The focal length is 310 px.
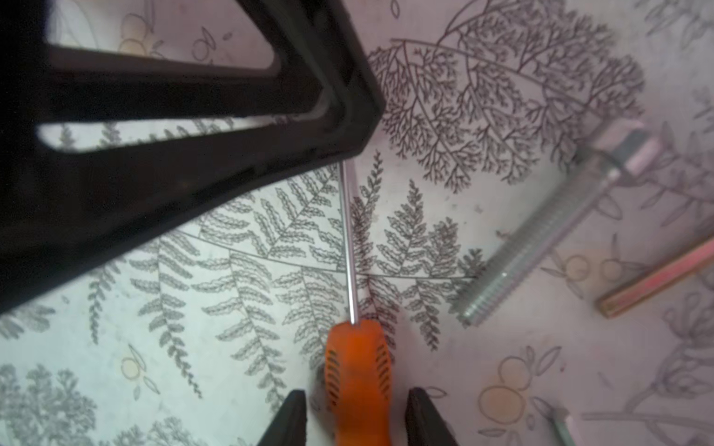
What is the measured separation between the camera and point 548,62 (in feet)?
0.284

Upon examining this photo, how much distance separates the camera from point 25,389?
118 mm

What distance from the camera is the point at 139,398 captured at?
0.111 meters

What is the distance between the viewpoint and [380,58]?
0.093 meters

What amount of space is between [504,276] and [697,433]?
2.72 inches

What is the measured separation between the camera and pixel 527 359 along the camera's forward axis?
0.298 ft

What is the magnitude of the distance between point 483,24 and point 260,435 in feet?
0.453

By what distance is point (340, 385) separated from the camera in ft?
0.281

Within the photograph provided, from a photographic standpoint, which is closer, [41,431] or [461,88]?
[461,88]

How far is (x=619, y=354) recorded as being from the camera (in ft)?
0.286

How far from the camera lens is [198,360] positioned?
0.349 feet

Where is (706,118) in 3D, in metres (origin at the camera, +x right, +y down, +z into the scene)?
(0.091, -0.025, 0.082)

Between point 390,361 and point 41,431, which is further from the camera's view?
point 41,431

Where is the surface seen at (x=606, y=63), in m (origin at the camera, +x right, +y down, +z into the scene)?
(0.067, -0.040, 0.084)

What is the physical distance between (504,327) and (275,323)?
71 mm

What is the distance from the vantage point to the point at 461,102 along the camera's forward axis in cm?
9.0

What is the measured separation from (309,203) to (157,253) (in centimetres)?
5.6

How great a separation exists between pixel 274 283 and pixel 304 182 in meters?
0.032

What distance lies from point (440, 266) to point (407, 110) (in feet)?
0.145

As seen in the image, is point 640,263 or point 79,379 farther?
point 79,379

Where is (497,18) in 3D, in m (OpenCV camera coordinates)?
(0.039, -0.053, 0.088)
